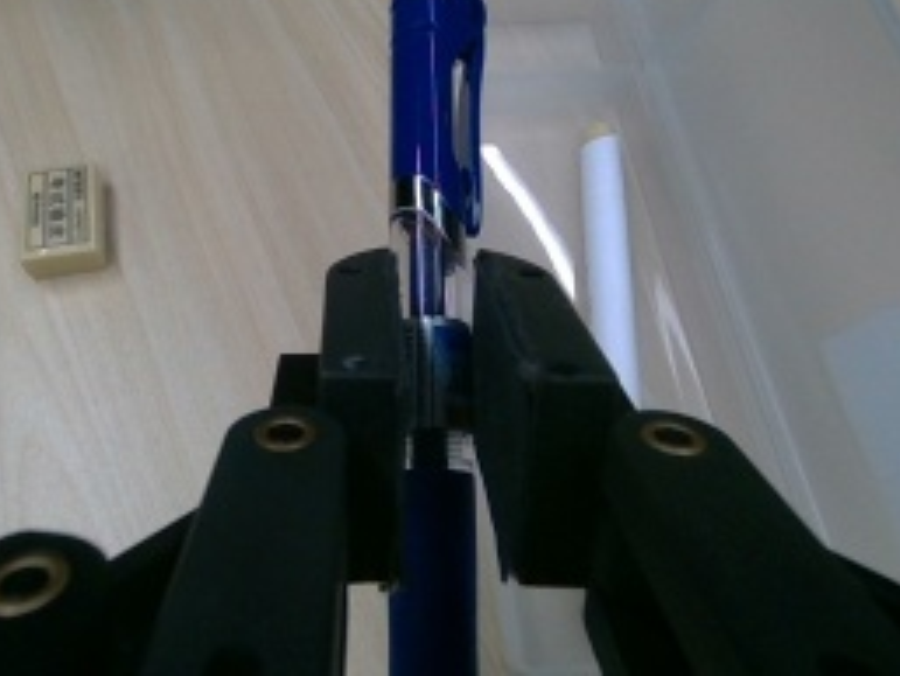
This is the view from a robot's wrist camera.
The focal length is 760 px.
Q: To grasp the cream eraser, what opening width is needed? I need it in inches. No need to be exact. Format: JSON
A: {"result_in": 1}
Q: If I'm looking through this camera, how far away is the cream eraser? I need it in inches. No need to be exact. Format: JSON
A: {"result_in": 9}
